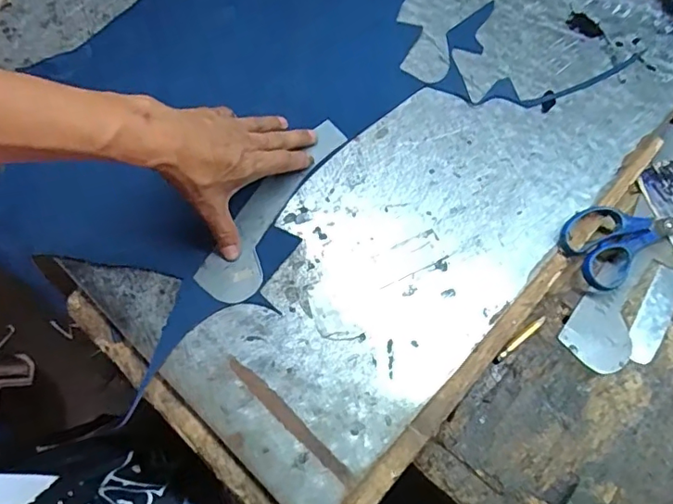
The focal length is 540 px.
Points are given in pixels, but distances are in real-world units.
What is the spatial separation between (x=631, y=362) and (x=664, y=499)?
0.108m

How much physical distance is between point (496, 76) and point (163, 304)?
1.307ft

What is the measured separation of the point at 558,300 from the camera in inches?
19.44

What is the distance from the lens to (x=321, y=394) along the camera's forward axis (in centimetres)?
43.6

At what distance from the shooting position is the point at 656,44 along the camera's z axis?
558 millimetres

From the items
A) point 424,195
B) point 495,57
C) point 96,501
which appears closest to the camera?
point 96,501

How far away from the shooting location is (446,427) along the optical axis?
45.1cm

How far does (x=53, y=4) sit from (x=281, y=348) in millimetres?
491

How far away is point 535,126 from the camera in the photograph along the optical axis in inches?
20.88

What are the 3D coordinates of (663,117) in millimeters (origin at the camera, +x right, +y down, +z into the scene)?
(319, -131, 523)

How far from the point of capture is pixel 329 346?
45.4cm

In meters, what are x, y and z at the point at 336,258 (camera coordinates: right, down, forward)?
(0.000, 0.006, 0.487)

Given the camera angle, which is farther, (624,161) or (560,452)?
(624,161)

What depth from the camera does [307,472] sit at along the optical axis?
1.345 feet

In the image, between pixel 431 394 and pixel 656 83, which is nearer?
pixel 431 394

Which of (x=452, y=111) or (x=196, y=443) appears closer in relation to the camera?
(x=196, y=443)

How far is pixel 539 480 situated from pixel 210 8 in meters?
0.570

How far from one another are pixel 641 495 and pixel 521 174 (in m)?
0.289

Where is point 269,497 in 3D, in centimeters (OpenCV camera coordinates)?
(-5.2, 18.9, 41.4)

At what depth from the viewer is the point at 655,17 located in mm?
570

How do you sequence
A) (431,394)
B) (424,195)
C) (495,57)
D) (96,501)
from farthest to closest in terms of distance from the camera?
(495,57), (424,195), (431,394), (96,501)

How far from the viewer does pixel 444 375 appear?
0.437 m

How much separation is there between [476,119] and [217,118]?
256mm
